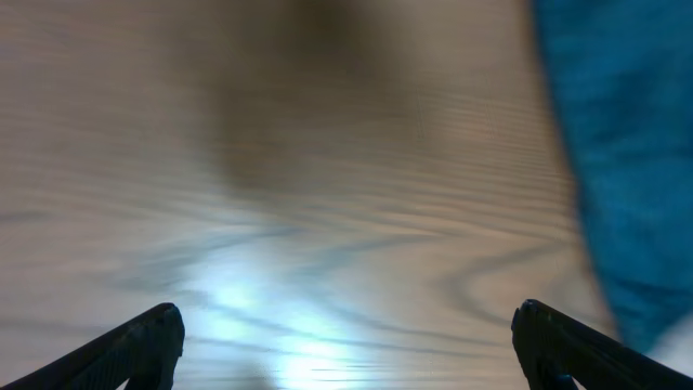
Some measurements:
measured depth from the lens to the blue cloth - 28 cm
